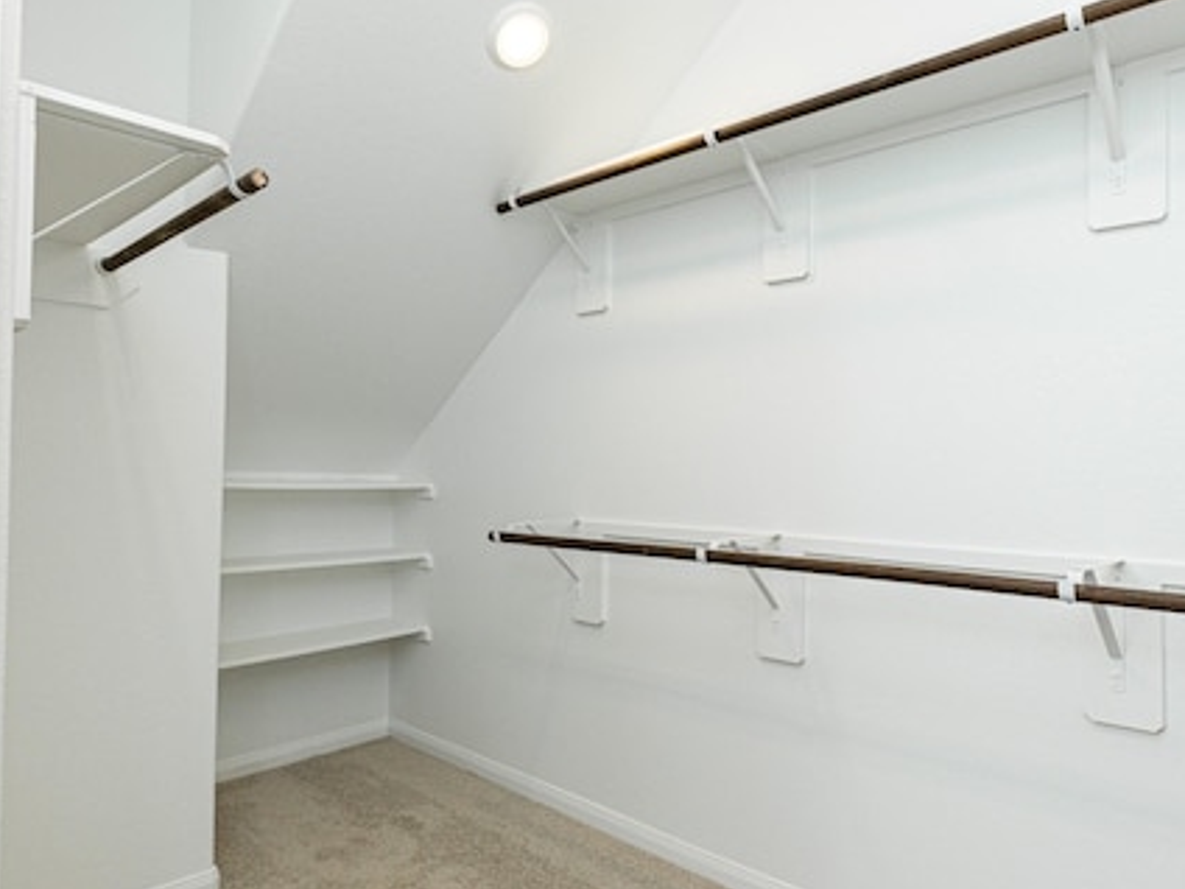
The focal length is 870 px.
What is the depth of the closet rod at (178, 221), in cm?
153.5
